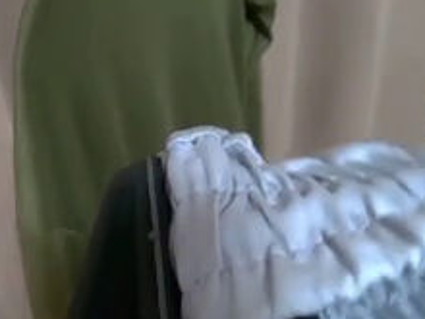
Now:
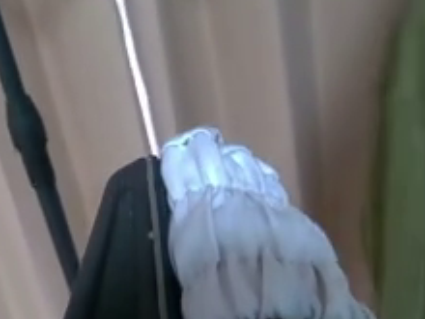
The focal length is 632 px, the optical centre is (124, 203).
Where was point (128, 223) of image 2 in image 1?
on the gripper
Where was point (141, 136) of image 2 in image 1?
out of view
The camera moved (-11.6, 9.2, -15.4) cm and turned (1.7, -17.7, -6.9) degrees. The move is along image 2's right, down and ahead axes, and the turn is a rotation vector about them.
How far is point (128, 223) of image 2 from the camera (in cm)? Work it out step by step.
In image 1: it moves with the camera, so can't triangulate
Depth by eye ≈ 9.2 cm
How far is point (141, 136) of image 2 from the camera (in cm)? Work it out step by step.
In image 1: out of view, so can't triangulate
Depth by eye ≈ 89.6 cm
